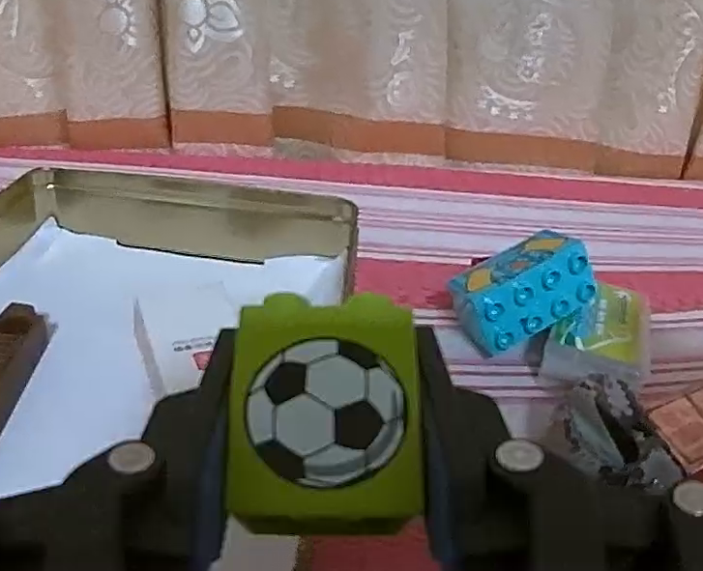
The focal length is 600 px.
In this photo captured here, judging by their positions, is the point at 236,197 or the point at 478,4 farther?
the point at 478,4

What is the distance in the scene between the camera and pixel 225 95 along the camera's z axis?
464 mm

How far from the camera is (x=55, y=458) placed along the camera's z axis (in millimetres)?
197

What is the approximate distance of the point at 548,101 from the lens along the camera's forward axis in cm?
50.0

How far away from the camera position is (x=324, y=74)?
1.581 ft

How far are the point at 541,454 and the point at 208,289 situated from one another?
20.3cm

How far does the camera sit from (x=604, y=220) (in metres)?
0.441

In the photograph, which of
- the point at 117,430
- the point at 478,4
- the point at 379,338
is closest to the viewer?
the point at 379,338

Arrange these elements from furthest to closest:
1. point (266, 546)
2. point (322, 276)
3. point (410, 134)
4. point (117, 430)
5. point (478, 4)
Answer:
point (410, 134), point (478, 4), point (322, 276), point (117, 430), point (266, 546)

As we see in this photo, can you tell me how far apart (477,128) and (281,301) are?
0.451 meters

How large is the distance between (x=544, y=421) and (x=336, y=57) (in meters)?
0.351

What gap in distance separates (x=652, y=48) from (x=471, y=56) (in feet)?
0.610

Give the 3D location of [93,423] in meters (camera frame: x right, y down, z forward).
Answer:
(-0.101, 0.058, 0.216)

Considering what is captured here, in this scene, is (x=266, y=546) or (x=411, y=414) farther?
(x=266, y=546)

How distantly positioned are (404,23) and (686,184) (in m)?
0.336

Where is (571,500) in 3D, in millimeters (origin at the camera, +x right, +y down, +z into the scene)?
(30, 30, 73)

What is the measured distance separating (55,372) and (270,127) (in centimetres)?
31.5

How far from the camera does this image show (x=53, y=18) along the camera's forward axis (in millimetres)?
419

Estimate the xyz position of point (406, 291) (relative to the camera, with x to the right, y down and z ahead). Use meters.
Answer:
(0.031, 0.004, 0.335)

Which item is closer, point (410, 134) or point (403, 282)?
point (403, 282)

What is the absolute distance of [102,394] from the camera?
231 mm

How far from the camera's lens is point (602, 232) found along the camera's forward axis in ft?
1.386

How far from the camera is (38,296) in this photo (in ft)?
0.920
